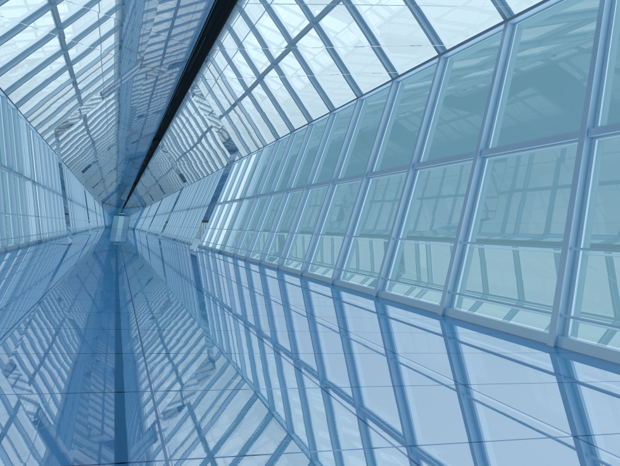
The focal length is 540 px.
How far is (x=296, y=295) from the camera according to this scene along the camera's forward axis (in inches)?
354

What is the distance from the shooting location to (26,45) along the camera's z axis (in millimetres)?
10127

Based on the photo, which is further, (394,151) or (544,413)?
(394,151)

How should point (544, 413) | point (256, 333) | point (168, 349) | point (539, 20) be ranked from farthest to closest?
1. point (539, 20)
2. point (256, 333)
3. point (168, 349)
4. point (544, 413)

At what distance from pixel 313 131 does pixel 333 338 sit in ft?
103

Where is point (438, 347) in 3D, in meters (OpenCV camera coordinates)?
(1.16, 0.97, 5.39)

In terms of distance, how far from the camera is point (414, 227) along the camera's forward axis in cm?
3714

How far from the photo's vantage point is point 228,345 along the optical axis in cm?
479

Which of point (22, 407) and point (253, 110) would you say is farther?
point (253, 110)

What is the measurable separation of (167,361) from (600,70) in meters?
5.66

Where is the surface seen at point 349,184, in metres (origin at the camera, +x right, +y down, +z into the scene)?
(2.41, -2.89, 33.51)

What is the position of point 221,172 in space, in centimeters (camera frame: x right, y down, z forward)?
(-530, -357, 3276)

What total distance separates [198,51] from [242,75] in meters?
1.62

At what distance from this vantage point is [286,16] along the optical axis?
6.77 m

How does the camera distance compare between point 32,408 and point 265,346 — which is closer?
point 32,408

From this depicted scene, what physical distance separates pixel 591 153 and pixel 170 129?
1199 centimetres

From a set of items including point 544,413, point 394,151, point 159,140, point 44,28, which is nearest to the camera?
point 544,413

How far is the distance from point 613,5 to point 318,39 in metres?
4.14

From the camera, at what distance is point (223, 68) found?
30.2 feet

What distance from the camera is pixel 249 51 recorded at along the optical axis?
27.2 feet

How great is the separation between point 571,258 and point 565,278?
9.0 inches

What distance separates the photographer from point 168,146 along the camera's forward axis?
19296 mm

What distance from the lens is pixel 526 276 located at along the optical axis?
44491mm
